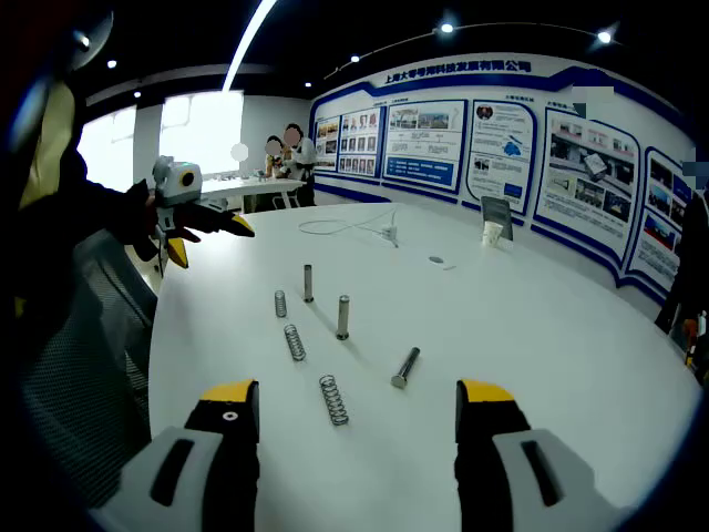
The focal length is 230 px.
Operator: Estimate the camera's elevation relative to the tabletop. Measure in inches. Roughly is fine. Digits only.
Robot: 8
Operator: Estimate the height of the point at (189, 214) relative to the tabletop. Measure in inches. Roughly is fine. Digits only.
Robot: 6
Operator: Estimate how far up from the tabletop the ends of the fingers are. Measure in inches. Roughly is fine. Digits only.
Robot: 4
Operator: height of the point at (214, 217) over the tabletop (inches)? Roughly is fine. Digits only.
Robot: 5
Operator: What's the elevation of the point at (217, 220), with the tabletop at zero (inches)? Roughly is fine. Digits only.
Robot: 5
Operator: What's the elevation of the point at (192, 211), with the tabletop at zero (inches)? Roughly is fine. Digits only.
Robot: 6
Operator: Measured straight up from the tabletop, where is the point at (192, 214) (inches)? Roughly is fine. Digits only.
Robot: 5
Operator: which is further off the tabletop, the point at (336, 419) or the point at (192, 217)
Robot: point at (192, 217)
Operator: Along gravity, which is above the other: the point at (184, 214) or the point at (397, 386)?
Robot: point at (184, 214)
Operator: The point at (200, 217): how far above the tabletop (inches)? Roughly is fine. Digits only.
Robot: 5
